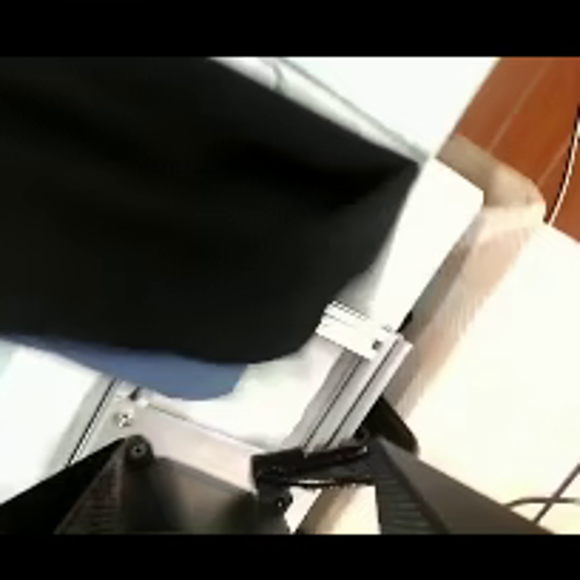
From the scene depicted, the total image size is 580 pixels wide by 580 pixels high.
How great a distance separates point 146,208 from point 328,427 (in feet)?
0.698

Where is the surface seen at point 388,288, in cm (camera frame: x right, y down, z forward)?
(6.7, -0.1, 45.3)

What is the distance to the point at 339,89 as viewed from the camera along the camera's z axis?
15.77 inches

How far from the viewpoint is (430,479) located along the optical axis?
0.535 ft

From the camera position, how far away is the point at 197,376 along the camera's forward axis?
0.421 m

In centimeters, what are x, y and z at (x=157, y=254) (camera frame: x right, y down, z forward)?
(-7.7, -2.1, 37.7)

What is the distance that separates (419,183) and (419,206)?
1.5 cm

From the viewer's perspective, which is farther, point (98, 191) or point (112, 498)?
point (98, 191)

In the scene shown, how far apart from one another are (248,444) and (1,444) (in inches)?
6.57

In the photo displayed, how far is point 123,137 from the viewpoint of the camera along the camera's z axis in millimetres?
355

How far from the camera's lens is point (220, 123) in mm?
369

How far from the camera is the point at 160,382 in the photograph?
1.357ft

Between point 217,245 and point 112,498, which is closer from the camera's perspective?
point 112,498

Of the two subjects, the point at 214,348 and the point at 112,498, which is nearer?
the point at 112,498

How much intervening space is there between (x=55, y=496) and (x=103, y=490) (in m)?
0.022

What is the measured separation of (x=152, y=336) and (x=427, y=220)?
0.650ft

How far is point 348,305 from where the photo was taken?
44.7 centimetres

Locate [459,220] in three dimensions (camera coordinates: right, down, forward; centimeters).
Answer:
(11.3, -4.7, 45.3)

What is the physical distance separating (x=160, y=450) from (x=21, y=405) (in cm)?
9.8

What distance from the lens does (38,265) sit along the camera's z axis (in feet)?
1.175

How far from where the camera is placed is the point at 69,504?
140 millimetres
